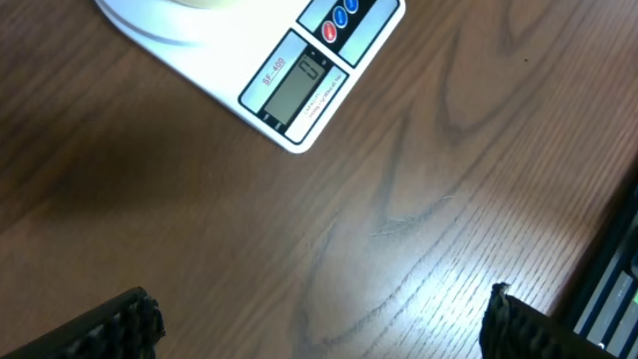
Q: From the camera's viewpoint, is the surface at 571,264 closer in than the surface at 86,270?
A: No.
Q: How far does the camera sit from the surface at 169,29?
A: 25 centimetres.
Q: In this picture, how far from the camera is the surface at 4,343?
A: 26 centimetres.
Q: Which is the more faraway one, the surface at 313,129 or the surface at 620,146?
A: The surface at 620,146.
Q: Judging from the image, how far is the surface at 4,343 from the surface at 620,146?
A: 51 centimetres.
